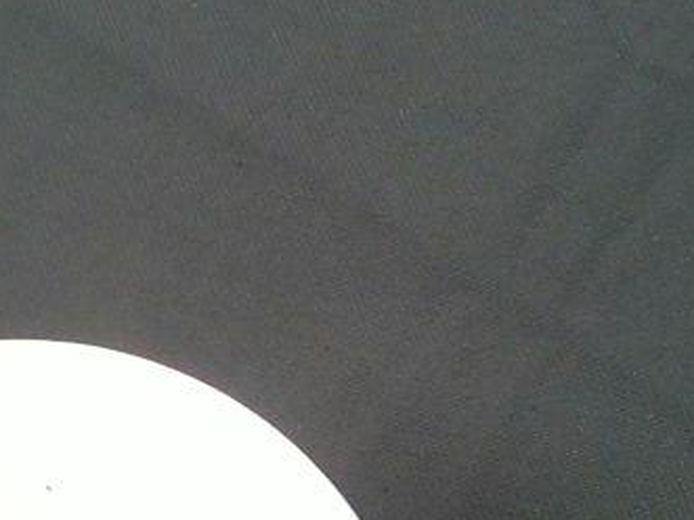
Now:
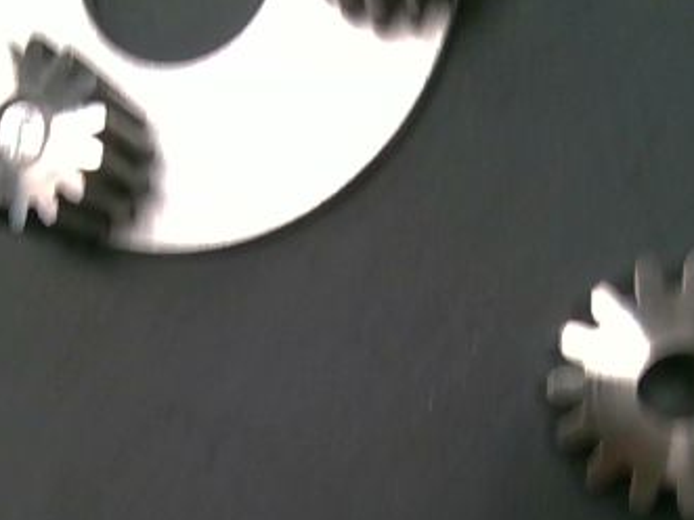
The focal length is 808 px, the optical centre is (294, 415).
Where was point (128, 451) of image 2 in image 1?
out of view
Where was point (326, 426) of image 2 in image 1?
out of view
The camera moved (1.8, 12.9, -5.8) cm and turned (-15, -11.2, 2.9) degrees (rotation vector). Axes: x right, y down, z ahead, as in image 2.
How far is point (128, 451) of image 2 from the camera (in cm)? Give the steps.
Match in image 1: out of view, so can't triangulate
Estimated depth ≈ 21.1 cm
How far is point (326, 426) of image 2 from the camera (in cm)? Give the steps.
Match in image 1: out of view, so can't triangulate
Estimated depth ≈ 20.0 cm
